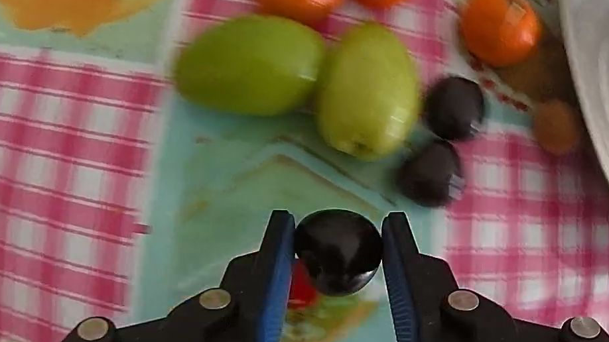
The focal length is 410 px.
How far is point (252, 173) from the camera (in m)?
0.151
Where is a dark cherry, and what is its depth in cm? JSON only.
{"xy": [339, 245], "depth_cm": 10.9}
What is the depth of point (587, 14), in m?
0.216
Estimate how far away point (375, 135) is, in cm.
13.6
